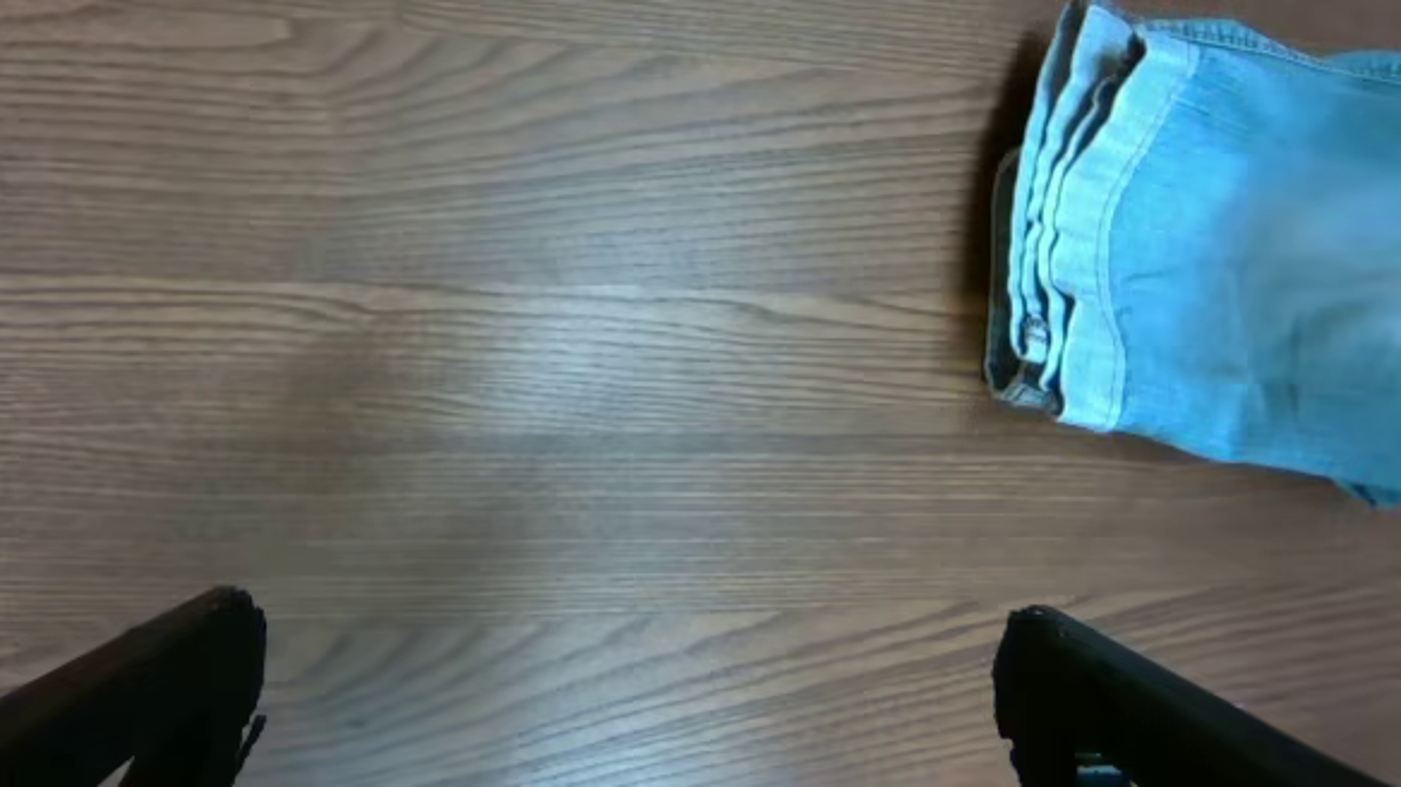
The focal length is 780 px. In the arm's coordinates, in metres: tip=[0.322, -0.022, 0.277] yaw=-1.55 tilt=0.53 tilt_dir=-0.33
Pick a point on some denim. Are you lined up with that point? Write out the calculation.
Denim: at (1195, 293)
Going straight down, the gripper lands at: (516, 448)
Offset right in the image ≈ 0.354 m
Offset up in the image ≈ 0.082 m
Image right, in the arm's axes = (cos(yaw), sin(yaw)) = (cos(-1.55), sin(-1.55)) = (0.021, -1.000)
Image up, in the arm's axes = (-sin(yaw), cos(yaw)) = (1.000, 0.021)
Move = offset right × image right + offset up × image up = 0.354 × (0.021, -1.000) + 0.082 × (1.000, 0.021) = (0.089, -0.352) m
New position = tip + move = (0.322, -0.022) + (0.089, -0.352) = (0.411, -0.374) m
Length of the move = √(0.089² + (-0.352)²) = 0.363 m
Lined up (within 0.02 m)? 0.363 ≥ 0.02, so no
